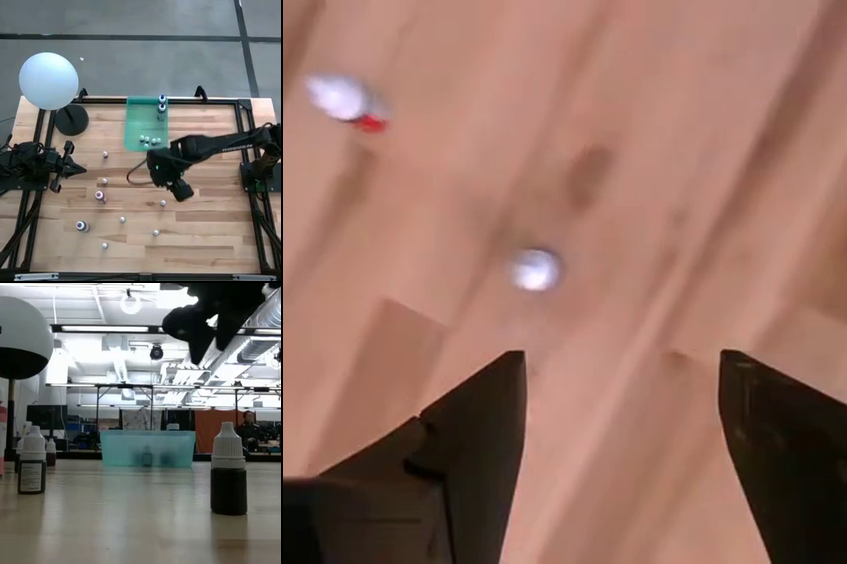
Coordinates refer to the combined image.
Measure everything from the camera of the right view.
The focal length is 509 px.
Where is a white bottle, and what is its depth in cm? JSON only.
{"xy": [534, 270], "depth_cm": 21.2}
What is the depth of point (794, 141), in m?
0.24
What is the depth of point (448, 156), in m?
0.25
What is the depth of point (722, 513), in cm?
26.1
